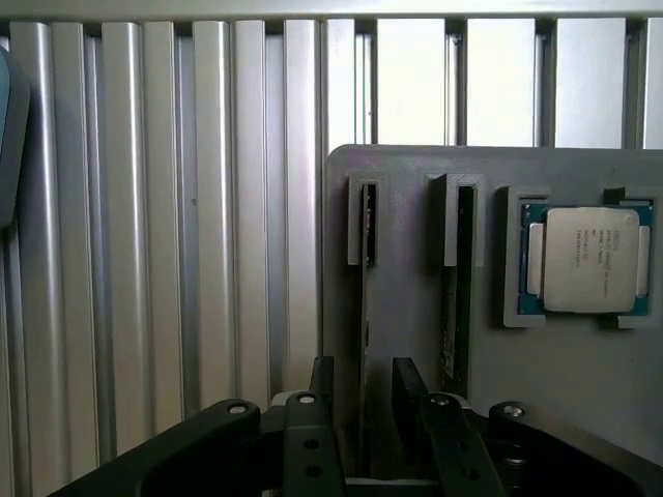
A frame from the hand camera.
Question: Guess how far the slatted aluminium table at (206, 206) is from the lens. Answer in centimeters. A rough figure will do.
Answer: 18 centimeters.

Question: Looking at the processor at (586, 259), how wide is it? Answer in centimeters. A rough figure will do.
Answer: 5 centimeters.

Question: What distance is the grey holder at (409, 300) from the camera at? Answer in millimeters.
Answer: 177 millimeters.

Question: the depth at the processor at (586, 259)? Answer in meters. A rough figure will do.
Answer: 0.16 meters.

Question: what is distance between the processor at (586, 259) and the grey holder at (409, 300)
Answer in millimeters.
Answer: 72 millimeters.

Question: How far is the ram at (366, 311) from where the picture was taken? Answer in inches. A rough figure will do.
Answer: 7 inches.

